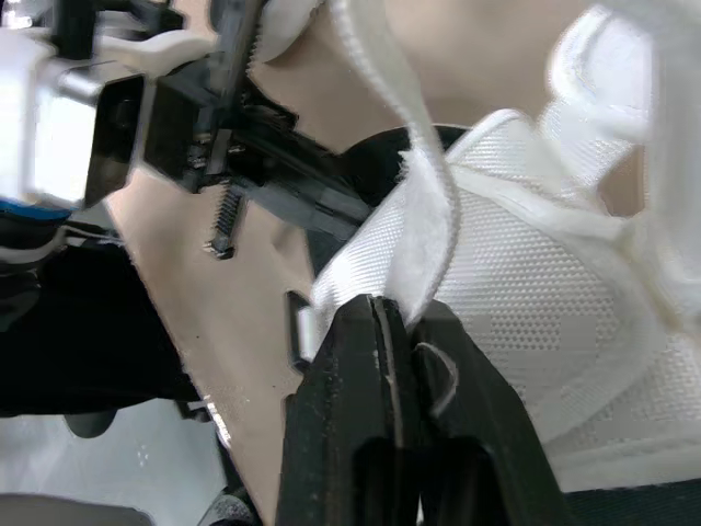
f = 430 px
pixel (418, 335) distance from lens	0.072 m.
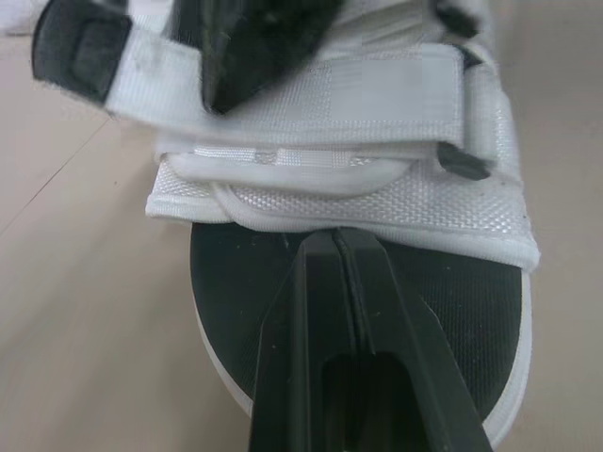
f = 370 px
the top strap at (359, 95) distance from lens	0.091 m.
